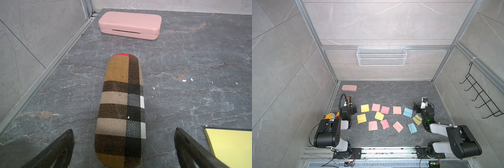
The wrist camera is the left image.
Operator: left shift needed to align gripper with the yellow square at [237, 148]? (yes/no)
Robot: no
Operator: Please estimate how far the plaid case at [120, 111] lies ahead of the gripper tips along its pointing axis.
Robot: 1 in
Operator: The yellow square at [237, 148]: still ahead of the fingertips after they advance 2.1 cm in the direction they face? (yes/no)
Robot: no
